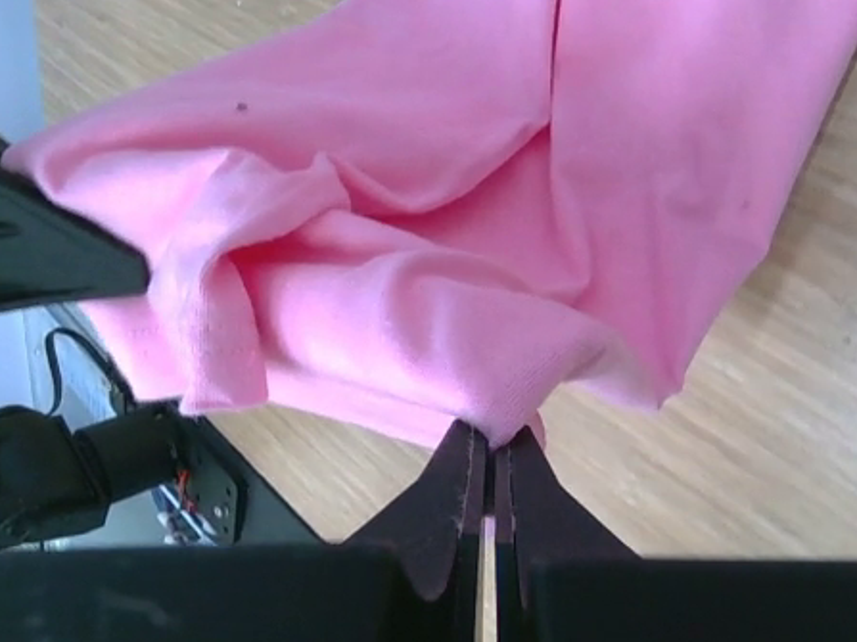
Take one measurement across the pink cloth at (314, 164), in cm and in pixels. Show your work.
Real span ≈ 22.9 cm
Opposite edges: (6, 164), (800, 164)
Apparent span = 800 - 6 = 794 px
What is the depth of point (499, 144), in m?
0.253
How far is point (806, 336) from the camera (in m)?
0.244
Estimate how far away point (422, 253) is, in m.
0.155
